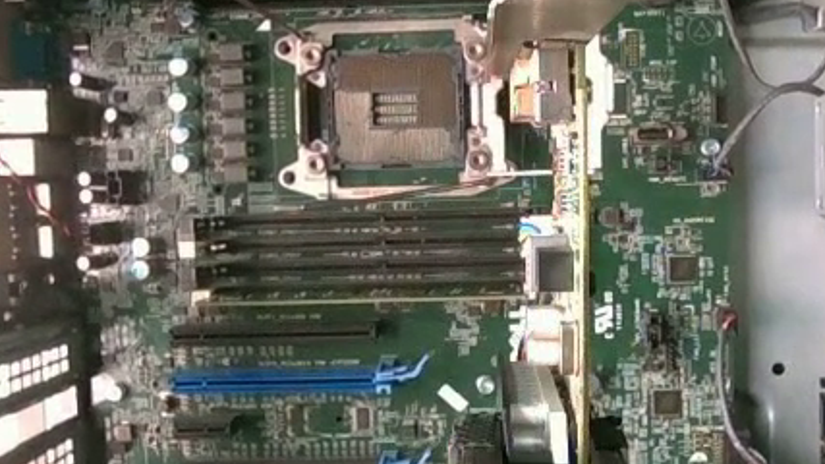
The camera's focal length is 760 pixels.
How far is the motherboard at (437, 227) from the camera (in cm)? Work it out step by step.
Actual size ≈ 28.6 cm
Endpoints: (76, 251), (730, 209)
Size in the image = √((730 - 76)² + (251 - 209)²) = 655 px
Distance = focal length × actual size / size in the image = 760 × 28.6 / 655 = 33.2 cm
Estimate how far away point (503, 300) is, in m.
0.33
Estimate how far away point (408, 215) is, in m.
0.33
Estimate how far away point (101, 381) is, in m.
0.34
